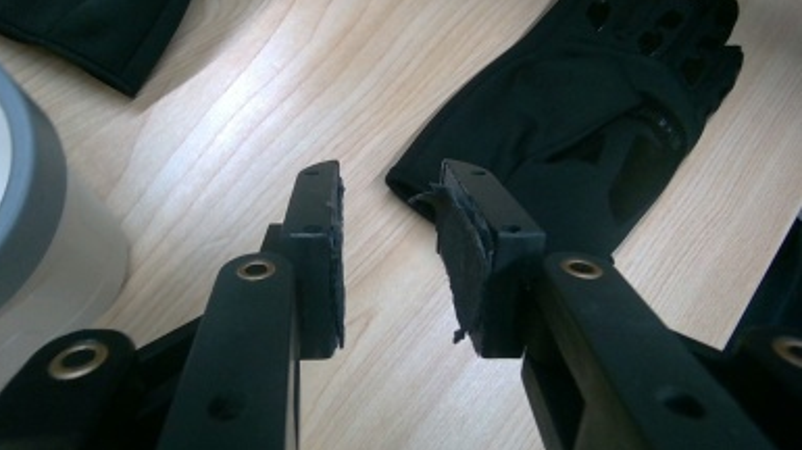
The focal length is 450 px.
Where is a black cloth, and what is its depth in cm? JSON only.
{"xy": [575, 117], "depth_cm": 20.6}
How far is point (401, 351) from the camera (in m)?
0.179
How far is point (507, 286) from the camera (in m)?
0.082
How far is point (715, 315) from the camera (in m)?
0.202
